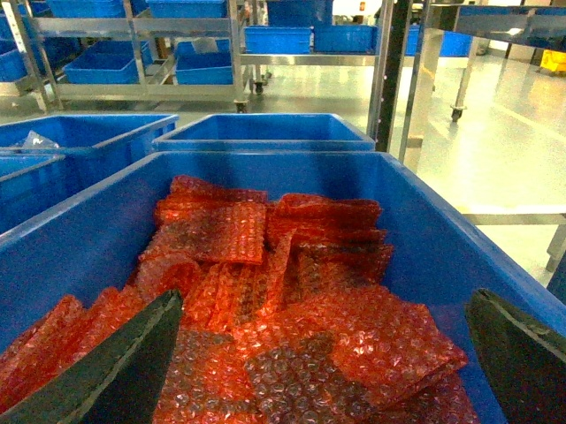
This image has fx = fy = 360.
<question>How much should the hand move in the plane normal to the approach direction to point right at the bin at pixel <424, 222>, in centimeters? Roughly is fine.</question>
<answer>Right 11 cm; down 10 cm</answer>
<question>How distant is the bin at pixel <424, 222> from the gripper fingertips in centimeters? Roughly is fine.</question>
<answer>Approx. 26 cm</answer>
